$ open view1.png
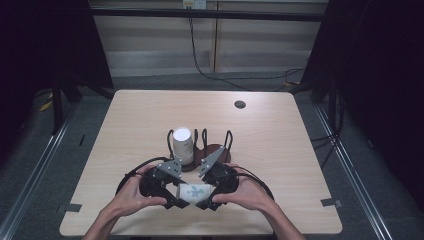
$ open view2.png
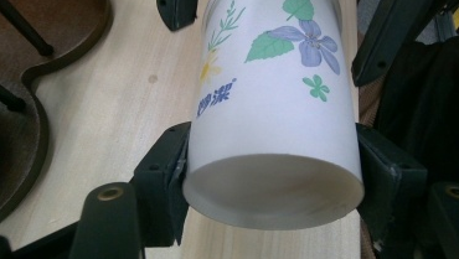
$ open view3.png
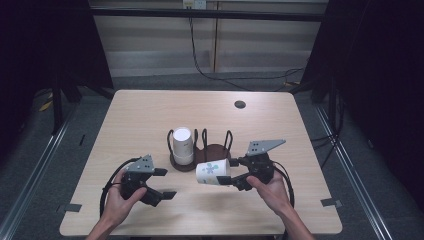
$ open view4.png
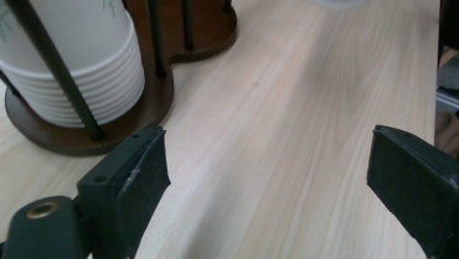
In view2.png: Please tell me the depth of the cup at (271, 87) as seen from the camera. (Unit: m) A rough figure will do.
0.07 m
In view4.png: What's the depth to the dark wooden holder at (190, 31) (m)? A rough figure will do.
0.21 m
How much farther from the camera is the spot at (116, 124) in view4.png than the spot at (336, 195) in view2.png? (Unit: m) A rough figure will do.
0.11 m
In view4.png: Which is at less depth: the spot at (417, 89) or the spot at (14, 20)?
the spot at (14, 20)
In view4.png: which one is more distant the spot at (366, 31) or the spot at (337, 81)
the spot at (366, 31)
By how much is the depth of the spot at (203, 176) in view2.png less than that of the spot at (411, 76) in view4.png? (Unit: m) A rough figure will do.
0.18 m
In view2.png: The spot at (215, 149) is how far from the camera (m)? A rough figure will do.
0.06 m
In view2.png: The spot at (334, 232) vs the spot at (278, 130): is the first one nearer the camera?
no
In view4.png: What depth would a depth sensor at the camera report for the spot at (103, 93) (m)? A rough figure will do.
0.16 m
